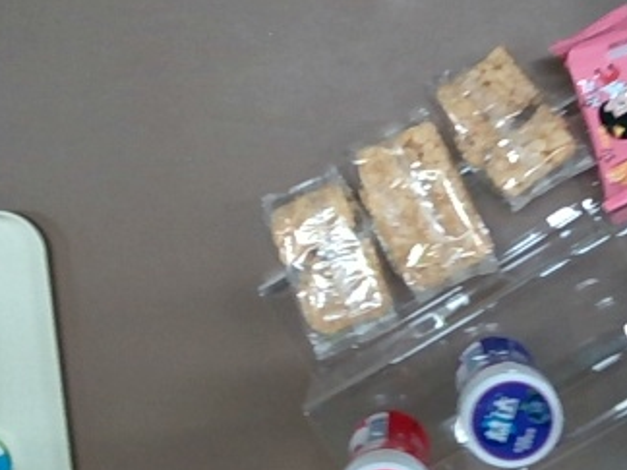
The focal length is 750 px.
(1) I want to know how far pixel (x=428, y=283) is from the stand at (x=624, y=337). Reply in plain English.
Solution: Somewhere around 6.2 in.
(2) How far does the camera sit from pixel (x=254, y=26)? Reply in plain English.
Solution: I'd say 22.0 in.
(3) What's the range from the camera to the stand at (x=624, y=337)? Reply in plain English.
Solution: I'd say 20.9 in.
